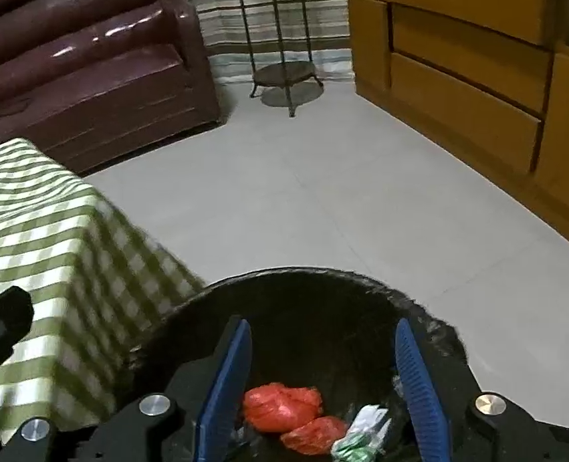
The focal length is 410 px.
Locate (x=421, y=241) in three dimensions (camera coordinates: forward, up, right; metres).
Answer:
(1.033, -0.028, 0.356)

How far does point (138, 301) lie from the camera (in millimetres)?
349

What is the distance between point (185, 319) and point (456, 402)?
0.888 ft

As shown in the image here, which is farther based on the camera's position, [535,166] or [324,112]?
[324,112]

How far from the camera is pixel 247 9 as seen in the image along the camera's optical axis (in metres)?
1.78

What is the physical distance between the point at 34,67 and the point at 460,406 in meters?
2.19

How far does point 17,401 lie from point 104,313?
0.11m

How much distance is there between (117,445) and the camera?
0.212 feet

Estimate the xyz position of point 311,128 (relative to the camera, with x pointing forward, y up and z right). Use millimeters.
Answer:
(1606, 407, 106)

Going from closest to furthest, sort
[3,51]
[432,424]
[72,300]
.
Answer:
[432,424] → [72,300] → [3,51]

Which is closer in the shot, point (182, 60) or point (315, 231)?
point (315, 231)

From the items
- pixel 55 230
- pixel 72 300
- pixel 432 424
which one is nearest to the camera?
pixel 432 424

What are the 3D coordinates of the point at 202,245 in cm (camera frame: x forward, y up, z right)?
(118.6, -4.1, -23.8)

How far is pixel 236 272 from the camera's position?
107.5 cm

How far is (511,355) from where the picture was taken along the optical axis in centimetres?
73.0

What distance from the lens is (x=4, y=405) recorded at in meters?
0.17

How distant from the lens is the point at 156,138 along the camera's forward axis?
1.68 metres

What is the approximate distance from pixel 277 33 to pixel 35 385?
1744 millimetres

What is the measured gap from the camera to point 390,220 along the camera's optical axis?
3.665 ft

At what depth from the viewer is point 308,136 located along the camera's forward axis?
155.8 cm

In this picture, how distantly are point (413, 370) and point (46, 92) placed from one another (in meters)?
2.00

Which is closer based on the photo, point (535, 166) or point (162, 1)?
point (535, 166)

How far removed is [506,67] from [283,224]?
0.76 m
